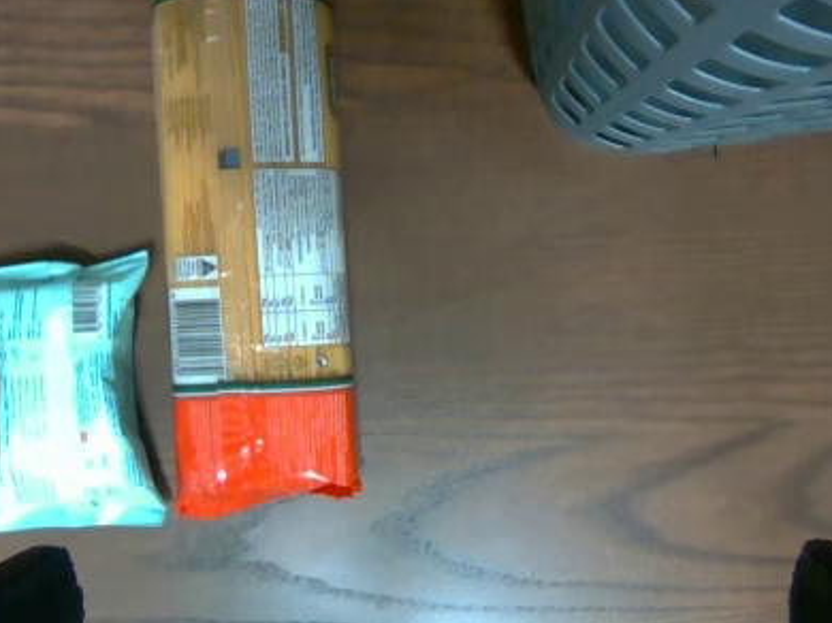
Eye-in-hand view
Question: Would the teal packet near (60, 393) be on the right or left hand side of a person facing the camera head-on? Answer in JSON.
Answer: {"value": "right"}

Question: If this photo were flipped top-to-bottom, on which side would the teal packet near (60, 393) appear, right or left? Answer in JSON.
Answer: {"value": "left"}

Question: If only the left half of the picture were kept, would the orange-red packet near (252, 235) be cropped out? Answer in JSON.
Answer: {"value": "no"}

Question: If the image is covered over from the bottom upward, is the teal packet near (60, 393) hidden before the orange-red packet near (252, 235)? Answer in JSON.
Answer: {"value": "yes"}

